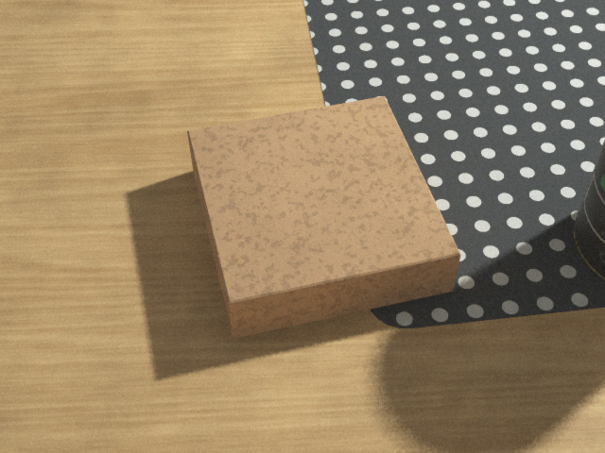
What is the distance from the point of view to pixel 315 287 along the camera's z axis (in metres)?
0.383

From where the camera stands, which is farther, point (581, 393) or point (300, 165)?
point (300, 165)

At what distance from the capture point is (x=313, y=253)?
0.393 meters

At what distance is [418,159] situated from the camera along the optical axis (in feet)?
1.558

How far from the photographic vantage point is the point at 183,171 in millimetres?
471

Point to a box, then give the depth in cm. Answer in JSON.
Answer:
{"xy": [319, 216], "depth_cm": 40.7}

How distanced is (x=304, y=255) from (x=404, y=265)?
0.046 m

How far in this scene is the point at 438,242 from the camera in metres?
0.396

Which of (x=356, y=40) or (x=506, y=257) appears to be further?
(x=356, y=40)

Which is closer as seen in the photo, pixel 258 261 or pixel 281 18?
pixel 258 261

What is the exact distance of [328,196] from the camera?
0.416m

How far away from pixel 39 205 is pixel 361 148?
177 mm

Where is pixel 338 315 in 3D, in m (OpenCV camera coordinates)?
(0.018, 0.043, 0.405)

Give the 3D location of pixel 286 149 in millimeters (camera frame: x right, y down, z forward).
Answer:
(-8, -40, 437)

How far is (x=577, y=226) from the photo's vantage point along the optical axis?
0.428 m

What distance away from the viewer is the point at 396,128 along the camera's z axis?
0.447 metres

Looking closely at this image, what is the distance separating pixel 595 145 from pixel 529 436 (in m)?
0.192

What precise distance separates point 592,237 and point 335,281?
13.1 cm
